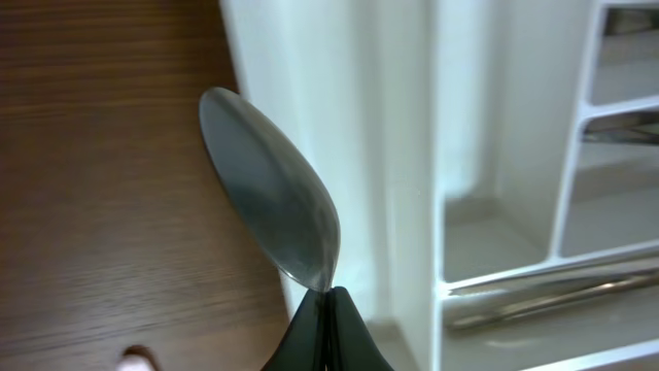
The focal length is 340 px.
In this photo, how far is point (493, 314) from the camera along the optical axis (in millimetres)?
285

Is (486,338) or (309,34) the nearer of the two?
(309,34)

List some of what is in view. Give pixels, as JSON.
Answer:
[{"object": "metal spoon", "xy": [270, 206]}]

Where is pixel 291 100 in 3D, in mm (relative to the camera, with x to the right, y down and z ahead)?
(-23, -52, 202)

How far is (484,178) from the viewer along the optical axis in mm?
238

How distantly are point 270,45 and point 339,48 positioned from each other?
1.54 inches

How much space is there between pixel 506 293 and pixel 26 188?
356 millimetres

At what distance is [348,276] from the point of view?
259 mm

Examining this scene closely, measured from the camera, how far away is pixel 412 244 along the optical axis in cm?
22.0

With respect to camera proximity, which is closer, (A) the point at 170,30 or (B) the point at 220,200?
(A) the point at 170,30

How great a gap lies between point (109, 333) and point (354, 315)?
0.831ft

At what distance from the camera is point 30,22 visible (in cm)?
16.9

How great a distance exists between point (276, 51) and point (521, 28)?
0.14 metres

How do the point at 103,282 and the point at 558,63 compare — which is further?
the point at 103,282

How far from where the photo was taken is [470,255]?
0.23 meters

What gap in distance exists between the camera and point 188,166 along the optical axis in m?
0.21

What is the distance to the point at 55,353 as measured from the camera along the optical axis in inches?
9.62

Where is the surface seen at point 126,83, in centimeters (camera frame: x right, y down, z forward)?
(-11.5, -5.8, 18.6)
